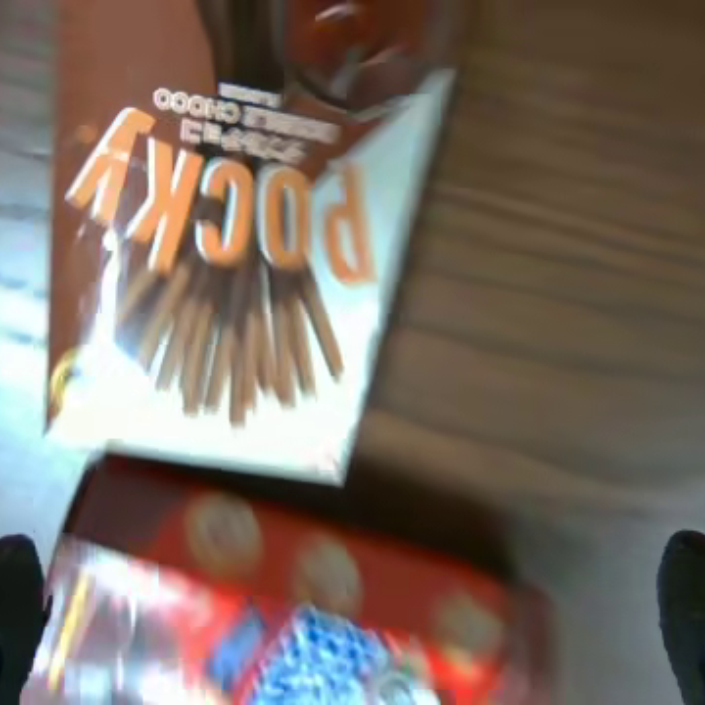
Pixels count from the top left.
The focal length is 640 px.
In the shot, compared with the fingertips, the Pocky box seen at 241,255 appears higher.
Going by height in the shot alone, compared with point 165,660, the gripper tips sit higher.
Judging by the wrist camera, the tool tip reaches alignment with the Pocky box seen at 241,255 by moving up.
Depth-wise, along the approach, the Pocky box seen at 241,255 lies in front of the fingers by 5.9 cm.
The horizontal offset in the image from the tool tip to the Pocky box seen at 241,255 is 2.1 cm to the left.
